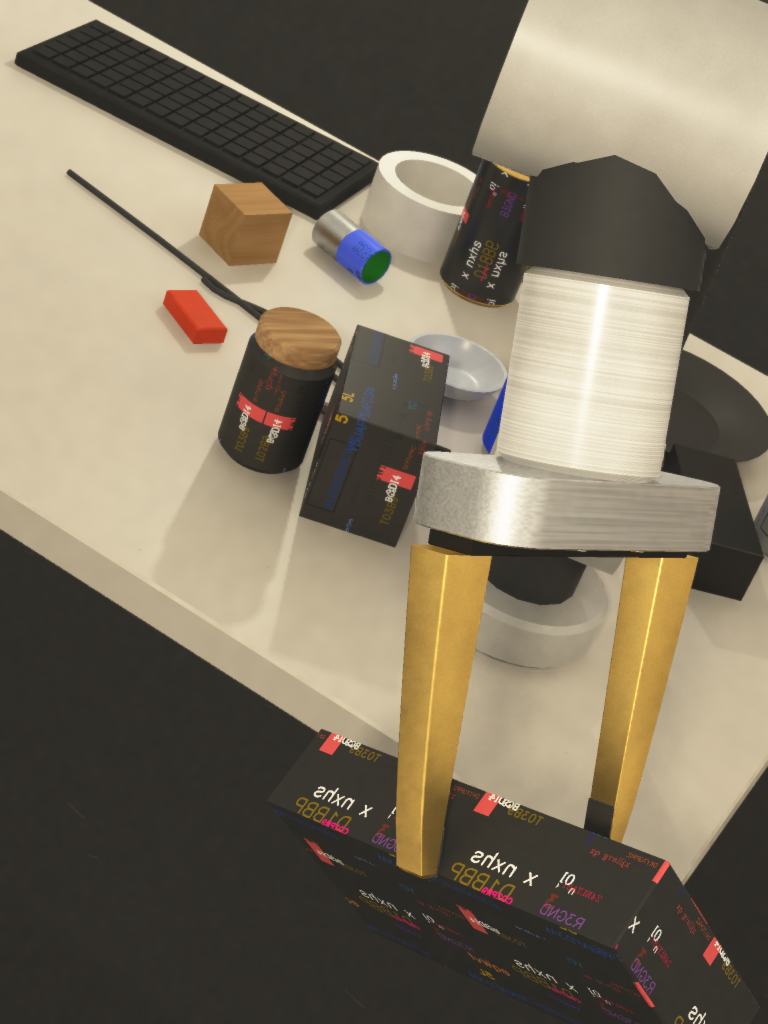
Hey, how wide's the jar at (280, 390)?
0.06 m
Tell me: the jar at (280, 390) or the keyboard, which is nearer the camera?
the jar
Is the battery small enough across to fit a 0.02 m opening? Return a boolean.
false
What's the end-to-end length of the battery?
0.07 m
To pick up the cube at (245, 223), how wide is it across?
0.06 m
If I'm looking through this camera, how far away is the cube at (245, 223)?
1.64 m
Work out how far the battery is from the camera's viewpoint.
1.70 m
